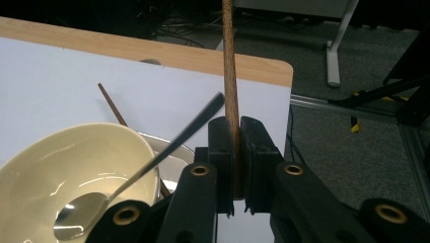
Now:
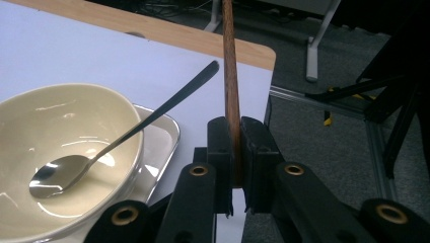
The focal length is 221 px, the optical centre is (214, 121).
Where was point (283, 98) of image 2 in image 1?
[304, 107]
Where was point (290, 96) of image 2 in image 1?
[312, 104]
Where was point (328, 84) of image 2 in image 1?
[352, 88]
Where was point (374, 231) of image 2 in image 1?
on the gripper
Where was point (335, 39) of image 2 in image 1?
[355, 41]
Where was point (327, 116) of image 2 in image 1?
[354, 122]
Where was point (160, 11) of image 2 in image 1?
[176, 31]
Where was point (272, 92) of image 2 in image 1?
[293, 101]
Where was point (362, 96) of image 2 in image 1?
[392, 98]
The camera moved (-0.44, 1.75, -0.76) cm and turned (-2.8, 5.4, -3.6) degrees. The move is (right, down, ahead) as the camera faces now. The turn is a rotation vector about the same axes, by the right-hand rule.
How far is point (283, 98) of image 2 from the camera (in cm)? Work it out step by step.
Same point in image 1: (304, 107)
Lens distortion: small
Corrected for the turn = (304, 107) rotated by (2.8, -5.4, 3.6) degrees = (282, 102)
Disparity in y = 102 - 98 = 4 px, too small to triangulate
Estimated depth ≈ 124.4 cm
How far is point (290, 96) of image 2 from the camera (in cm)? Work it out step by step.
Same point in image 1: (312, 104)
Lens distortion: small
Corrected for the turn = (312, 104) rotated by (2.8, -5.4, 3.6) degrees = (290, 99)
Disparity in y = 99 - 96 = 3 px, too small to triangulate
Estimated depth ≈ 125.4 cm
